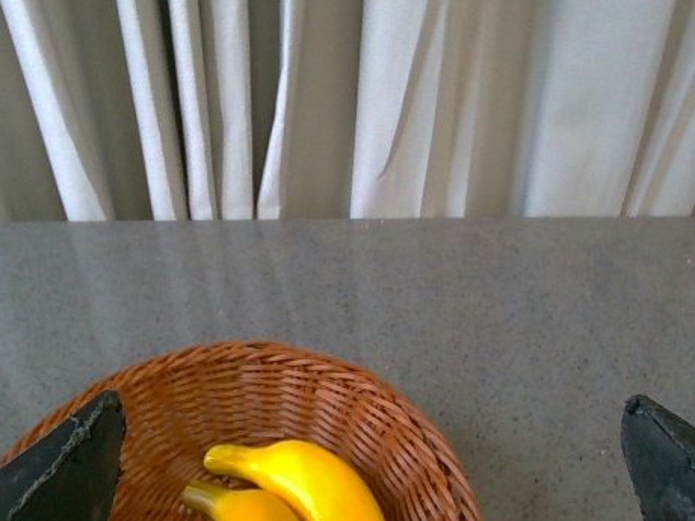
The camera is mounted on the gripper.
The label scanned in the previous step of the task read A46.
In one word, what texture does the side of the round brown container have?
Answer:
Woven
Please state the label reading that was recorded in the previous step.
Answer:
The label read A46.
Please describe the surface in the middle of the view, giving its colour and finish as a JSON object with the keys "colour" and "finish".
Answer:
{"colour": "grey", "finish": "speckled"}
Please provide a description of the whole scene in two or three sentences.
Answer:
A round, brown wicker basket holding yellow bananas rests on a grey, speckled surface. Pale curtains hang in folds behind it, and dark gripper fingers are visible at the left and right edges of the view.
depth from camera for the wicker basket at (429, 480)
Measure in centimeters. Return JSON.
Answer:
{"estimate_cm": 29.6}
